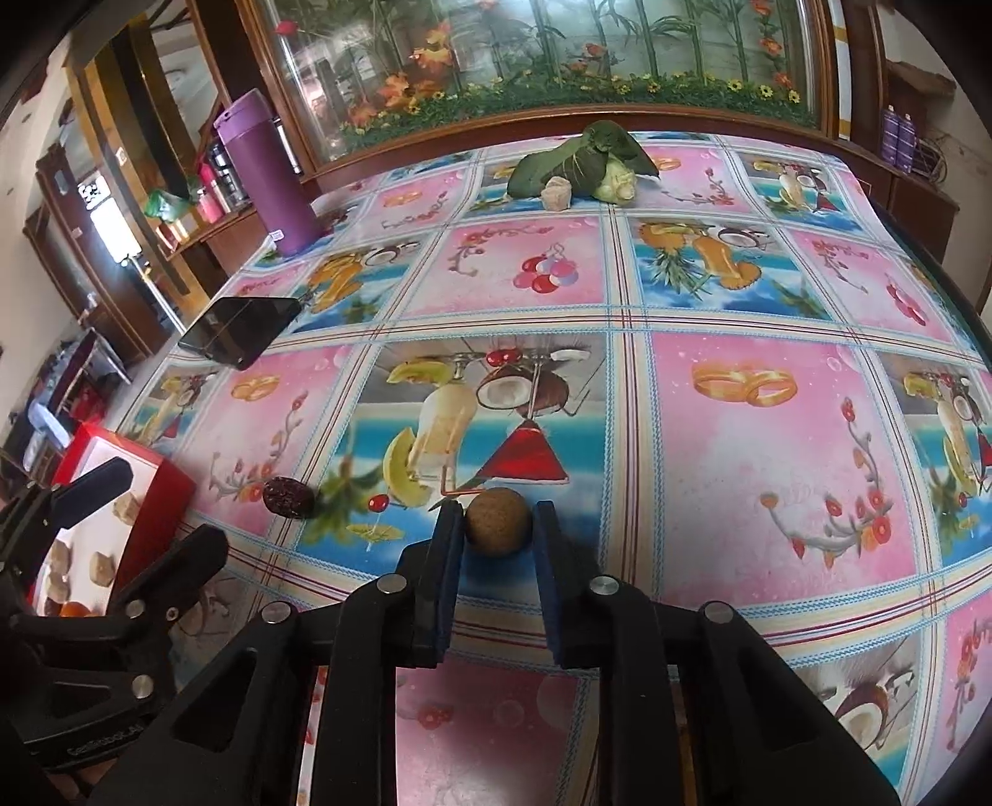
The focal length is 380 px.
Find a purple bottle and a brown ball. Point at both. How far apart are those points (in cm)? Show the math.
Purple bottle: at (301, 227), depth: about 37.1 cm
Brown ball: at (497, 519), depth: about 11.5 cm
Difference across the image: about 34.0 cm
Depth difference = 37.1 - 11.5 = 25.6 cm
Distance = sqrt(difference across the image^2 + depth difference^2) = sqrt(34.0^2 + 25.6^2) = 42.6 cm
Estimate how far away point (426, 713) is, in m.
0.09
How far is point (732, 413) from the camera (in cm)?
13.5
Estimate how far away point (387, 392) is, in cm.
18.7
